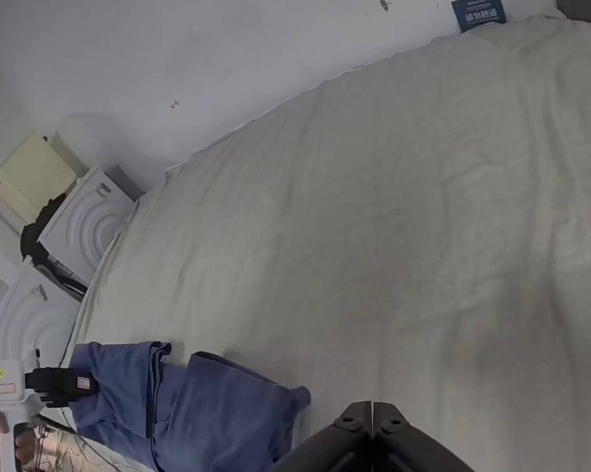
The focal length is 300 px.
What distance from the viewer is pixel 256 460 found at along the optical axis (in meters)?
0.189

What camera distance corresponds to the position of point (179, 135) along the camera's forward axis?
4.603 feet

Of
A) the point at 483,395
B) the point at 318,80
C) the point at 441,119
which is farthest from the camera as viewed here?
the point at 318,80

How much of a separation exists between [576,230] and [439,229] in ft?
0.445

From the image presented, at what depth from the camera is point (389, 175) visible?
377mm

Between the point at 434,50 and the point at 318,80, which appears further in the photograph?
the point at 318,80

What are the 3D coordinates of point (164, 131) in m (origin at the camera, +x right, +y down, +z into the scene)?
(-0.678, -0.530, 1.404)

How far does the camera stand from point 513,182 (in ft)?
0.830

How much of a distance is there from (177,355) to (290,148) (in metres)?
0.459

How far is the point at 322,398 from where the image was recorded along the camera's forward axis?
0.772 ft

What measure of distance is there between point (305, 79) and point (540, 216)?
107.9 cm

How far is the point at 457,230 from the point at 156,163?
165.7 centimetres

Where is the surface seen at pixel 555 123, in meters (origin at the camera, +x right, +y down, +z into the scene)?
(0.311, -0.159, 0.262)

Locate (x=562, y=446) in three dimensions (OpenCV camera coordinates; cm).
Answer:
(16.1, 13.1, 10.0)

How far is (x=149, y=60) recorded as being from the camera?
1131 mm

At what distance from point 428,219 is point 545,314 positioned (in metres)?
0.156

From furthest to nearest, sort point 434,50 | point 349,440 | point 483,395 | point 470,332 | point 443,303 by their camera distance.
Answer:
point 434,50
point 443,303
point 470,332
point 483,395
point 349,440

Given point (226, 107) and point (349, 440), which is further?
point (226, 107)

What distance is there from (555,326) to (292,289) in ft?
0.887

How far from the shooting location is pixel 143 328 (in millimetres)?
535

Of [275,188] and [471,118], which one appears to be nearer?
[471,118]

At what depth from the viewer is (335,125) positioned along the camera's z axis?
1.955 feet

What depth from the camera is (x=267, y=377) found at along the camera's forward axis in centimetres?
28.6
